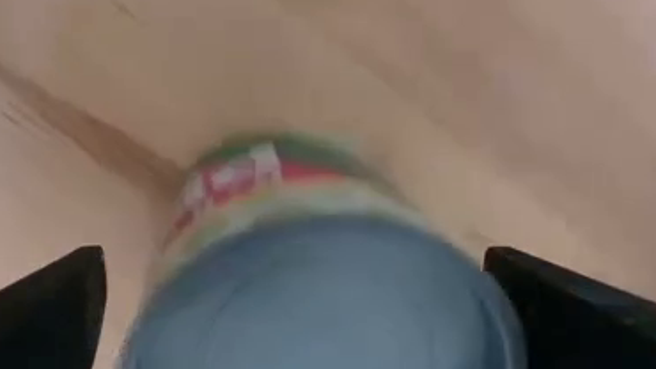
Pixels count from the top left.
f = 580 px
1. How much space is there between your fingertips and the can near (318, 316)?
0.8 inches
